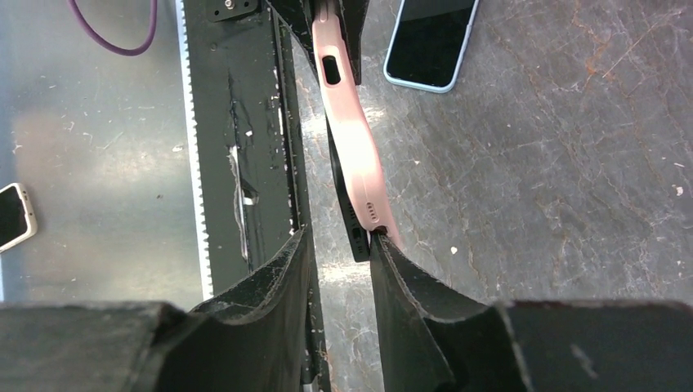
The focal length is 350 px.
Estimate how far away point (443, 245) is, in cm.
36.4
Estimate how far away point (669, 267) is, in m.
0.32
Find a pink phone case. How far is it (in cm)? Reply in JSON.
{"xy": [357, 151], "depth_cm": 11.0}
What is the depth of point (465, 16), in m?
0.35
